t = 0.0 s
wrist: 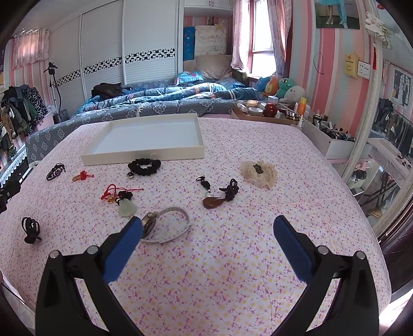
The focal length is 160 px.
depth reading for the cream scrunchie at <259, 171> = 12.9 inches
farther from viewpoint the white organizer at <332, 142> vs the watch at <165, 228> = the white organizer
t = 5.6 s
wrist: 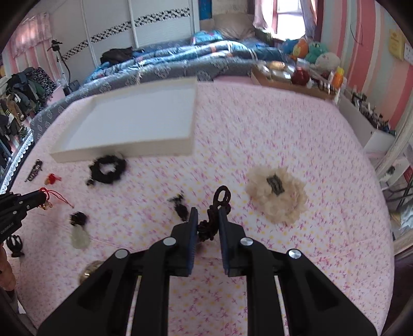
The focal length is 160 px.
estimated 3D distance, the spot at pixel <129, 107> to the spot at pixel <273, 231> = 15.6 inches
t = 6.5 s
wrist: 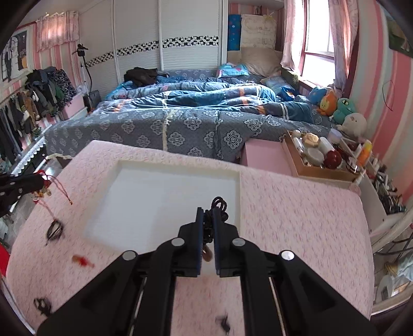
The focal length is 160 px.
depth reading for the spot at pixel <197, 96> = 47.6 inches
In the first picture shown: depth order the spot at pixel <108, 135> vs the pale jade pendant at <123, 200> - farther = the spot at pixel <108, 135>
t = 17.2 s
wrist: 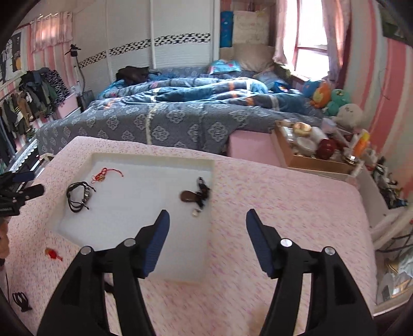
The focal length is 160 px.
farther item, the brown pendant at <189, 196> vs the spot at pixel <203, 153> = the spot at pixel <203, 153>
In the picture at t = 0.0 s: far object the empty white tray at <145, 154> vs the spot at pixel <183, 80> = the spot at pixel <183, 80>
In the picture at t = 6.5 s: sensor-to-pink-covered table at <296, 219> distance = 12.1 inches
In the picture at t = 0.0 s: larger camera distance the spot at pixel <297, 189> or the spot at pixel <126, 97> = the spot at pixel <126, 97>
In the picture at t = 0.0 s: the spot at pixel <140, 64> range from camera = 84.1 inches
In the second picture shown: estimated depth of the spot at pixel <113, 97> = 14.7 inches
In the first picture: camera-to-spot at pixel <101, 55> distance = 73.0 inches
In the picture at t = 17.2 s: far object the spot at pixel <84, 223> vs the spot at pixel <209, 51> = the spot at pixel <209, 51>
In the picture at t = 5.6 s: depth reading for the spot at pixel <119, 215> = 7.1 inches
